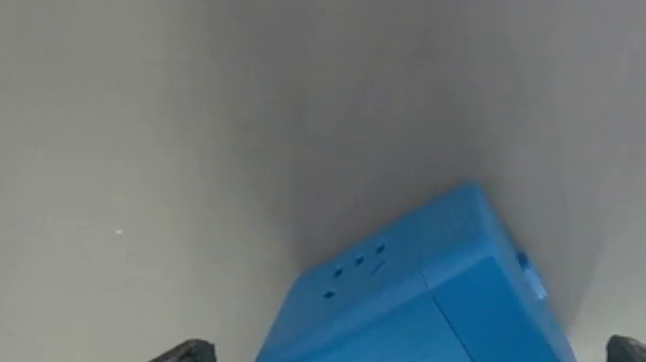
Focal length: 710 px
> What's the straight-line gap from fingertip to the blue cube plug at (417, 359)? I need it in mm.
3 millimetres.
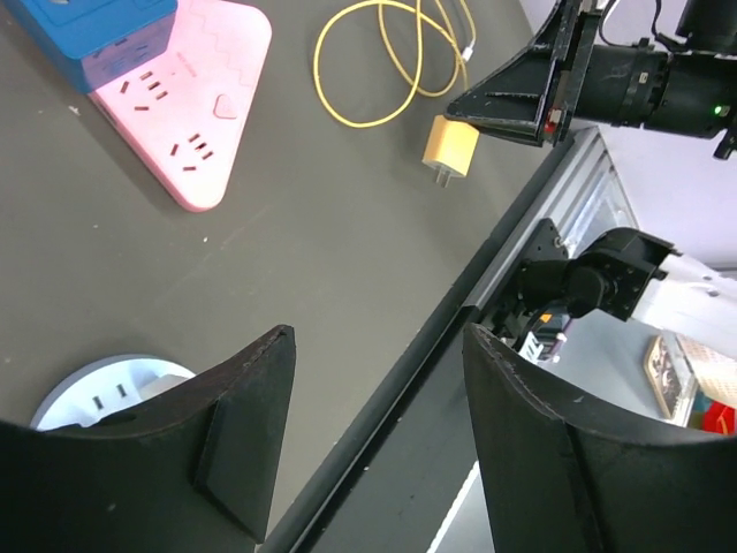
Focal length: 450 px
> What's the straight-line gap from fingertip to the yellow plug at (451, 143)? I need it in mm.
286 millimetres.
